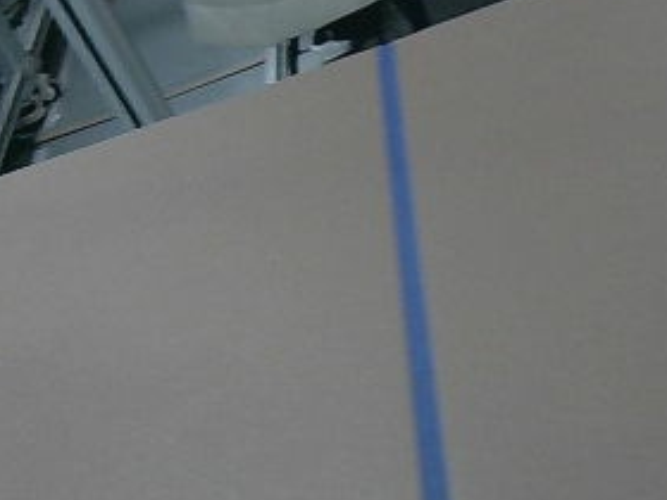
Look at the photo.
<question>depth check: the spot at pixel (8, 239) vs the spot at pixel (10, 465), which is farther</question>
<answer>The spot at pixel (8, 239)</answer>
<question>depth check: the spot at pixel (506, 89) vs the spot at pixel (525, 394), which is farther</question>
<answer>The spot at pixel (506, 89)</answer>
<question>Give me the depth of the spot at pixel (8, 405). In millimetres, please.</question>
<answer>526 mm</answer>
<question>For this image, determine the depth of the spot at pixel (191, 417). In millimetres, please.</question>
<answer>472 mm</answer>
<question>I'd like the distance from the camera to the spot at pixel (63, 351). In millimetres, please.</question>
<answer>540 mm</answer>
